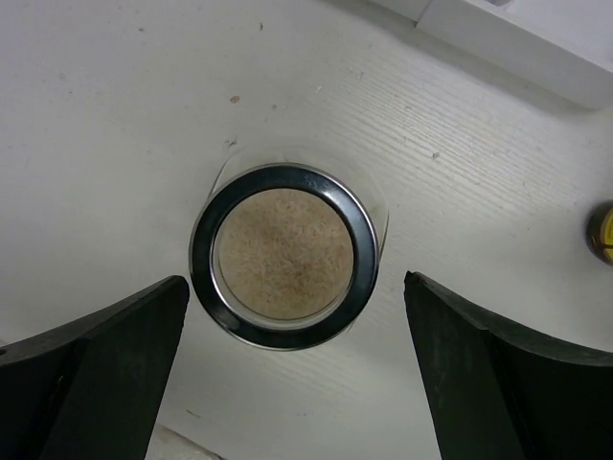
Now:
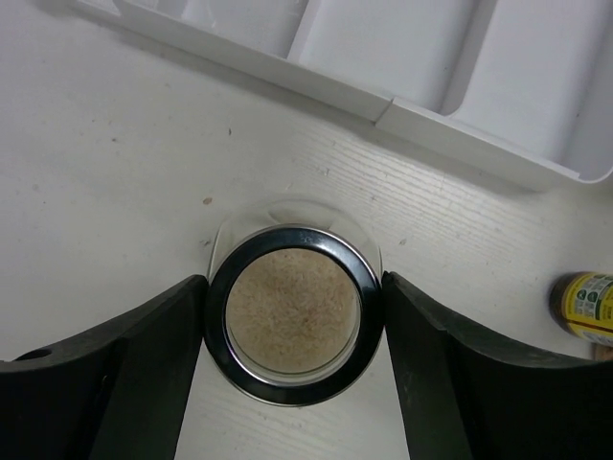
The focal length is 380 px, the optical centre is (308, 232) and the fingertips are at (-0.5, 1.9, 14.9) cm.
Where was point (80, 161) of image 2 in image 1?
[107, 51]
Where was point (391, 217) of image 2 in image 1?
[425, 127]
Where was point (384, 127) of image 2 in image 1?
[426, 29]
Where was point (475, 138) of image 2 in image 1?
[530, 34]
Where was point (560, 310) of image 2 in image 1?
[598, 240]
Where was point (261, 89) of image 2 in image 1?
out of view
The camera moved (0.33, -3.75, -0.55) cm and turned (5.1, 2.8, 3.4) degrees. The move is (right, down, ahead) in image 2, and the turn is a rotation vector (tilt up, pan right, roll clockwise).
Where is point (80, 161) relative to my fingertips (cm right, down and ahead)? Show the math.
In image 1: (107, 51)
Lens distortion: small
With the camera's turn undone = (107, 51) rotated by (-5.1, -2.8, -3.4) degrees = (81, 99)
Shift in y = 99 - 161 = -62 px
Pixels from centre = 99 - 232 = -133 px
Depth = (focal length * move down - pixels from centre * move ahead) / shift = (380 * (-3.75) - (-133) * (-0.55)) / (-62) = (-1425 - 73.15) / (-62) = -1498.15 / (-62) = 24.2 cm
Right of the camera: about -14.7 cm
Down from the camera: about -4.6 cm
From the fingertips = (right, down, depth) - fingertips = (-14.7, -4.6, 24.2) - (-0.5, 1.9, 14.9) = (-14.2, -6.5, 9.3) cm
Would the fingertips close on that exact spot? no
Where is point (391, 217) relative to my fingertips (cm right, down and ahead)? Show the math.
In image 1: (425, 127)
Lens distortion: small
With the camera's turn undone = (425, 127) rotated by (-5.1, -2.8, -3.4) degrees = (398, 158)
Shift in y = 158 - 217 = -59 px
Pixels from centre = 158 - 232 = -74 px
Depth = (focal length * move down - pixels from centre * move ahead) / shift = (380 * (-3.75) - (-74) * (-0.55)) / (-59) = (-1425 - 40.7) / (-59) = -1465.7 / (-59) = 24.8 cm
Right of the camera = (x - centre x) * depth / focal length = (391 - 308) * 24.8 / 380 = 5.4 cm
Down from the camera = (y - centre y) * depth / focal length = (217 - 232) * 24.8 / 380 = -1.0 cm
From the fingertips = (right, down, depth) - fingertips = (5.4, -1.0, 24.8) - (-0.5, 1.9, 14.9) = (5.9, -2.9, 9.9) cm
Would the fingertips close on that exact spot? no
